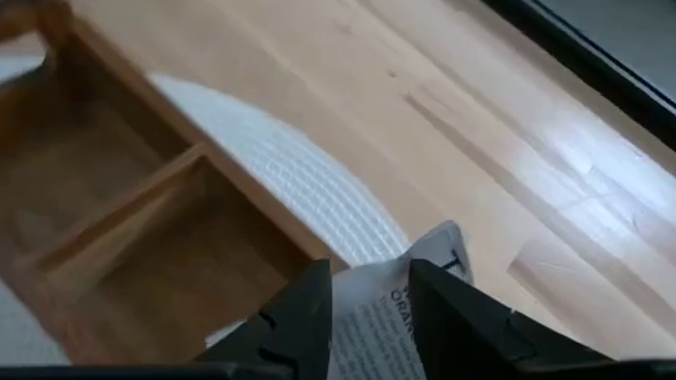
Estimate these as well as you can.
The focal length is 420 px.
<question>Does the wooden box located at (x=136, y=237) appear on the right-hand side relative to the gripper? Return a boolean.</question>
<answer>False</answer>
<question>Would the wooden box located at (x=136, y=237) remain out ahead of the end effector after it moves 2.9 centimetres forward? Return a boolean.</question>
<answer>True</answer>
